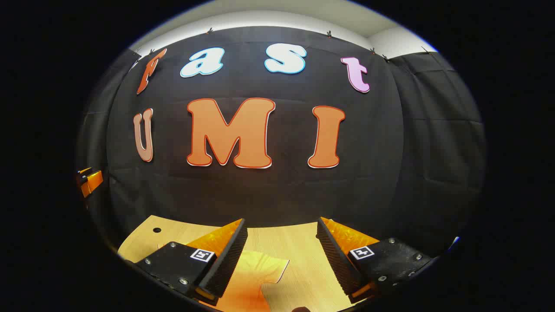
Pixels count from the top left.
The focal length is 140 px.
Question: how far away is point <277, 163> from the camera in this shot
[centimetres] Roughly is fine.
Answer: 55

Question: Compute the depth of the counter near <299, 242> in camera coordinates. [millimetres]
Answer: 521

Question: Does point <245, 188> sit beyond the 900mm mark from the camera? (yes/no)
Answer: No.

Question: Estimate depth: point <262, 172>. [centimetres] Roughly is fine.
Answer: 56

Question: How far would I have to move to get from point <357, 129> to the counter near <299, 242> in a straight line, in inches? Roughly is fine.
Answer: 26

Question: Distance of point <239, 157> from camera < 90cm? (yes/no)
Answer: Yes.

